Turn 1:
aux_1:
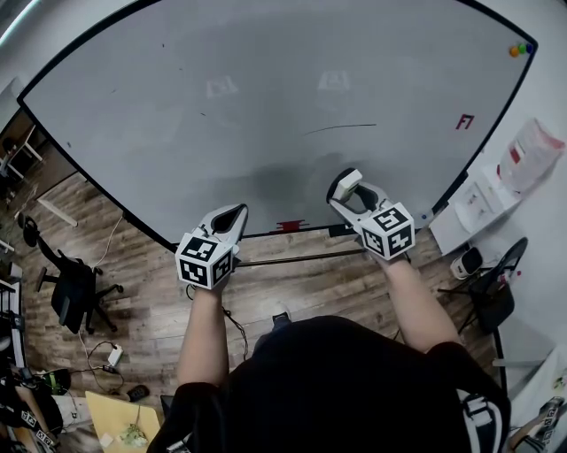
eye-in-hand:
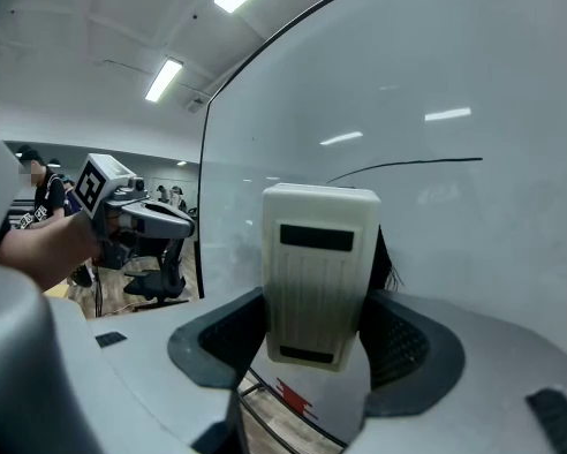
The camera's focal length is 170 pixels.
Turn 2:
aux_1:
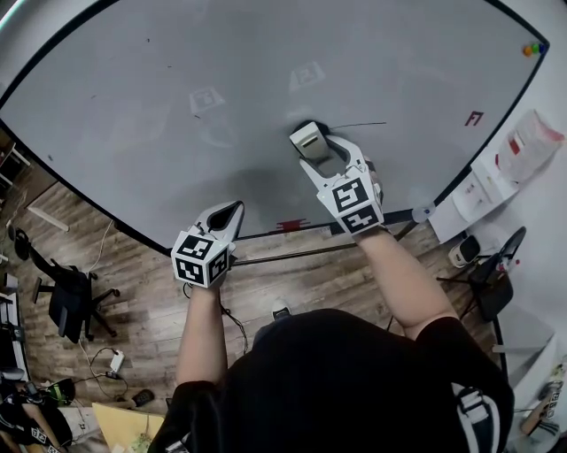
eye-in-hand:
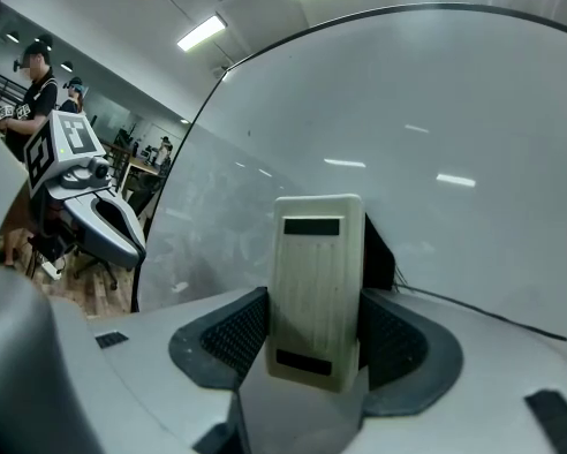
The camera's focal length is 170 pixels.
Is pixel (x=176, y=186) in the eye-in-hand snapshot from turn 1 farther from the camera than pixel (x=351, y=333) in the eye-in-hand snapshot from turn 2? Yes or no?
yes

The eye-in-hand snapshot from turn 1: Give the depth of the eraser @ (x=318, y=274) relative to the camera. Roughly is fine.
about 8 cm

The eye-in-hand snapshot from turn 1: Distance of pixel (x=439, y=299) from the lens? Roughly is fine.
about 12 cm

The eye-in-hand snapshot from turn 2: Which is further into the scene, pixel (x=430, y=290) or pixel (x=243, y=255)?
pixel (x=243, y=255)

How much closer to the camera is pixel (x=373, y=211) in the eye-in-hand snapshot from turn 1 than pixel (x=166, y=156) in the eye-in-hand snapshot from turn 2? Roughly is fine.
438 cm

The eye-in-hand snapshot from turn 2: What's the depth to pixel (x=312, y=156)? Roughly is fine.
about 15 cm

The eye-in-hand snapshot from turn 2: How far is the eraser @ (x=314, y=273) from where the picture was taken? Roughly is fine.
about 9 cm

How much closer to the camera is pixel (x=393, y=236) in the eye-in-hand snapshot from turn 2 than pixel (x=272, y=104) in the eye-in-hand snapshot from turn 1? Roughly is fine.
20 cm

